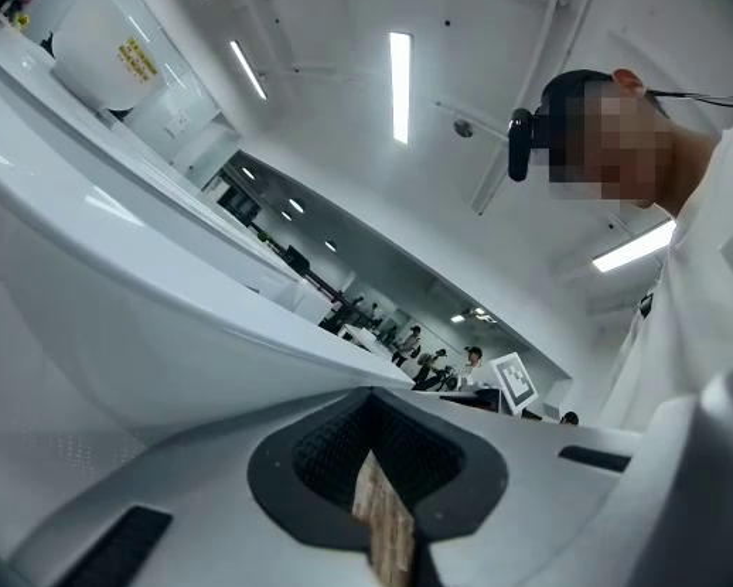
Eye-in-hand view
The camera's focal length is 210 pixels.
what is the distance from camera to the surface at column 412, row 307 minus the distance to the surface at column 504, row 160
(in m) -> Looks like 2.56 metres.
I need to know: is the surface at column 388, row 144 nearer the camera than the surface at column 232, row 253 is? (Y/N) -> N.
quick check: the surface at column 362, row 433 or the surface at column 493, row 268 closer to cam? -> Going with the surface at column 362, row 433.
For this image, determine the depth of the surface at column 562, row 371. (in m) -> About 2.53 metres from the camera.
